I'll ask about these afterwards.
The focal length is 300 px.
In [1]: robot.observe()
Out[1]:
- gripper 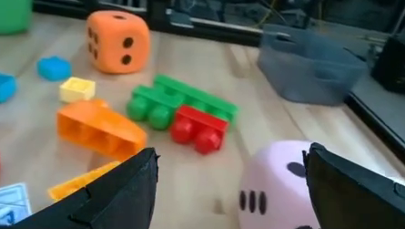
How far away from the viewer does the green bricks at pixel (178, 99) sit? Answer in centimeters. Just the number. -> 37.4
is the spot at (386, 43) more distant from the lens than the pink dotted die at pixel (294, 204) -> yep
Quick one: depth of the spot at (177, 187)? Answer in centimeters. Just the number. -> 29.2
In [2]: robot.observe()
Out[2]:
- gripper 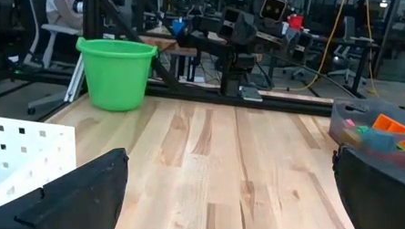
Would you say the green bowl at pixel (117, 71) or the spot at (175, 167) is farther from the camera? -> green bowl at pixel (117, 71)
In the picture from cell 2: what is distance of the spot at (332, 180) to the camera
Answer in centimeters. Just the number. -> 47.3
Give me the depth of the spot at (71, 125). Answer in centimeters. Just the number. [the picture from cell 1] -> 31.4
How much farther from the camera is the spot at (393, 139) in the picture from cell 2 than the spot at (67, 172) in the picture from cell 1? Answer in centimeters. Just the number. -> 19.9
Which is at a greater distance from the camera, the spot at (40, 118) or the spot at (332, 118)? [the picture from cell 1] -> spot at (332, 118)
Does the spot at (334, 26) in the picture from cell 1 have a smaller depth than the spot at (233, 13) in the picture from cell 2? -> nope
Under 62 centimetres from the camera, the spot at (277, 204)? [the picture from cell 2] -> yep
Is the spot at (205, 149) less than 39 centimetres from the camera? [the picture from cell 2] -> nope
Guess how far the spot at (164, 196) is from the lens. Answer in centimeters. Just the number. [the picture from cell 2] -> 39.0
